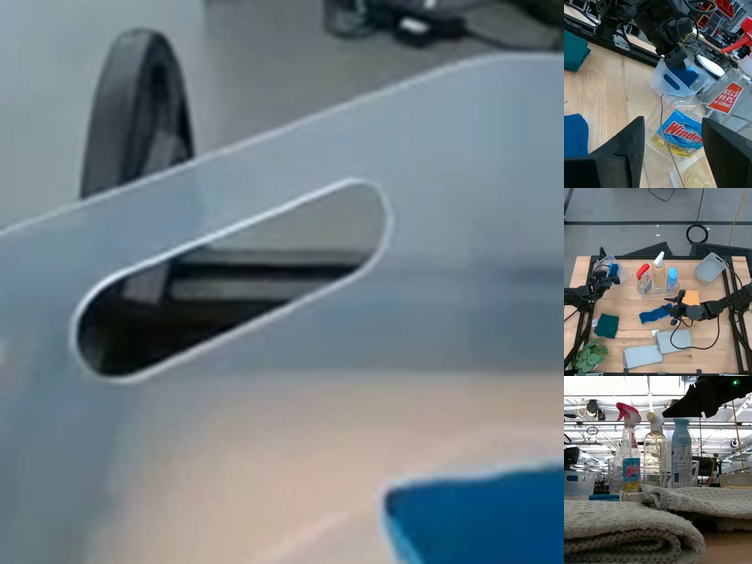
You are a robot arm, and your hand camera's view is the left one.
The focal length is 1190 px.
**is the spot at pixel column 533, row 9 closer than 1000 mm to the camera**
Nope.

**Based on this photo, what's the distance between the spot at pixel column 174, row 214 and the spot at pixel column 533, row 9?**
2271 mm.

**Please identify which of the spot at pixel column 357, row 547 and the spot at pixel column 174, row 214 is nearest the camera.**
The spot at pixel column 174, row 214.

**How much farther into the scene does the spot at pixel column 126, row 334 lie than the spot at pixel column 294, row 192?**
71 mm.

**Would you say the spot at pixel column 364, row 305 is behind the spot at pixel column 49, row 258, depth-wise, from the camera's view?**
Yep.

